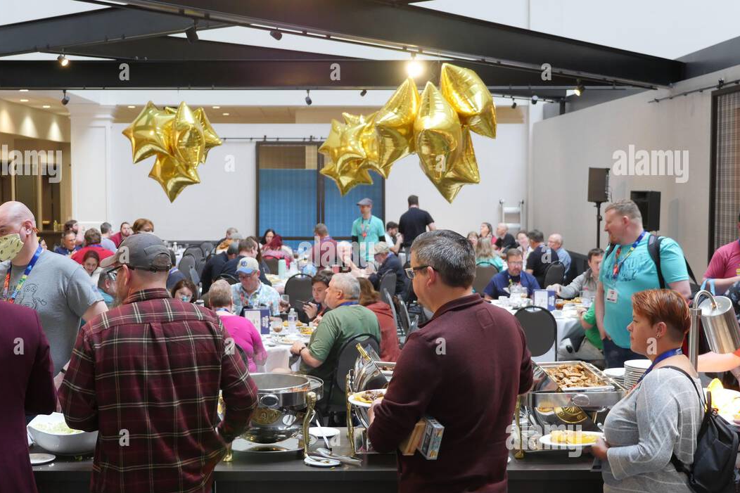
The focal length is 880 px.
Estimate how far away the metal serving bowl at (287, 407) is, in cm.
321.9
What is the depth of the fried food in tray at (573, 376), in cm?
349.6
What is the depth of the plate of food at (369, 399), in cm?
326.6
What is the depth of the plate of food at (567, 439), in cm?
321.5
